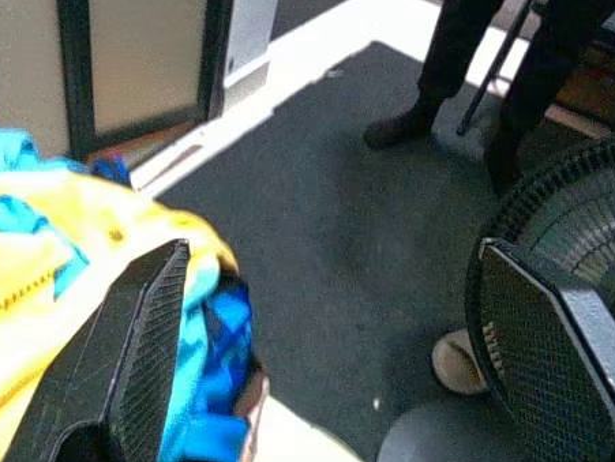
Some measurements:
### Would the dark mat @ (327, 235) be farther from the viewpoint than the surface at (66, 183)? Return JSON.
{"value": true}

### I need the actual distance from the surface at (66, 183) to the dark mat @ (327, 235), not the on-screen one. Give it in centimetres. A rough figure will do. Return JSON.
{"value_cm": 76}

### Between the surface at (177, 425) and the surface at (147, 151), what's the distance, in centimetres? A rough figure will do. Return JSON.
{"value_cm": 89}

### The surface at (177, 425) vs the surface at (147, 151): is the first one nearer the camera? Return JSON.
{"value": true}

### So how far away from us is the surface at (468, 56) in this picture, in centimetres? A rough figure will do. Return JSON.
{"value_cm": 114}

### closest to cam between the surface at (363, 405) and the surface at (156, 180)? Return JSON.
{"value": "surface at (363, 405)"}

